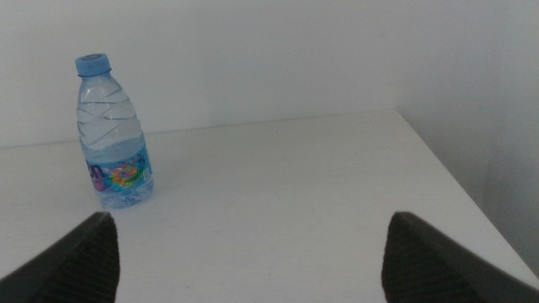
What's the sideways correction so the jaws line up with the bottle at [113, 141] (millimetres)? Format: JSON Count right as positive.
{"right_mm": -125}

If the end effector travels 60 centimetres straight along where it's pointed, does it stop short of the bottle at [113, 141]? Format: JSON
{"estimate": false}

